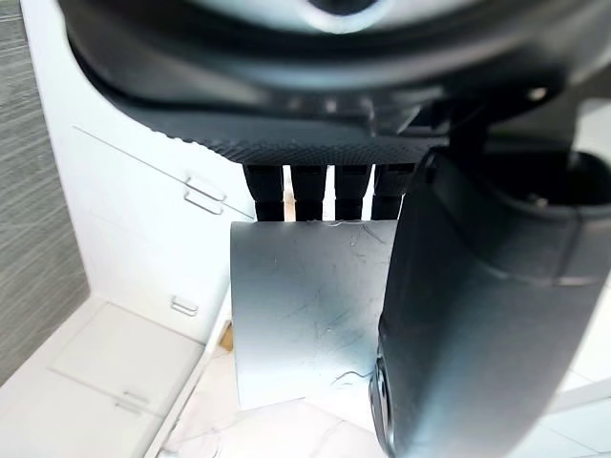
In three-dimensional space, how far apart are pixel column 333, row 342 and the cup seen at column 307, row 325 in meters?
0.010 meters
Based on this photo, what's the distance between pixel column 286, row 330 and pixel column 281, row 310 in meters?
0.006 meters
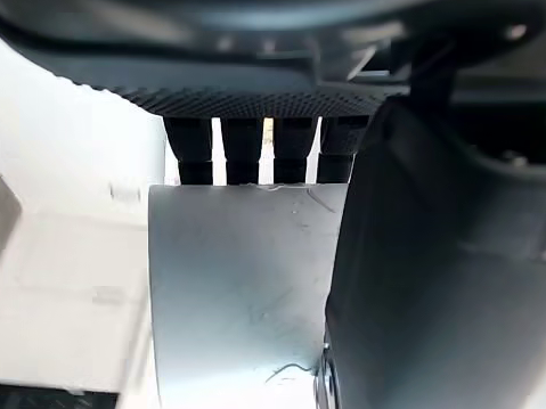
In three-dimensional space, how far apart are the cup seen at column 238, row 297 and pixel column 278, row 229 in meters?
0.023 meters
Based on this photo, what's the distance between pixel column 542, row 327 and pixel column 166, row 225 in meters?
0.084 meters
